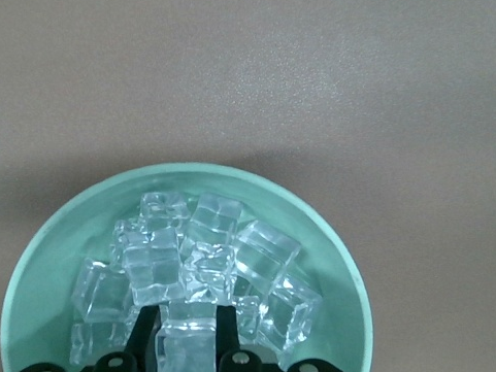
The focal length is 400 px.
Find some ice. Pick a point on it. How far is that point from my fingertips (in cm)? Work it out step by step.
Where the fingertips would meet: pixel (187, 329), depth ≈ 16.4 cm
Ice: pixel (209, 264), depth ≈ 17.7 cm
Ahead = object depth - fingertip depth = 17.7 - 16.4 = 1.3 cm
Right of the fingertips ≈ 0.9 cm
Down from the fingertips ≈ -2.4 cm
Straight-line distance = √(ahead² + right² + down²) = √(1.3² + 0.9² + (-2.4)²) = 2.9 cm
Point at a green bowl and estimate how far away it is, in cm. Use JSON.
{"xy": [38, 310], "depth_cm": 15.6}
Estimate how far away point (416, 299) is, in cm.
19.8
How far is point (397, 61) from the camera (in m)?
0.18
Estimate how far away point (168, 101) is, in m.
0.19
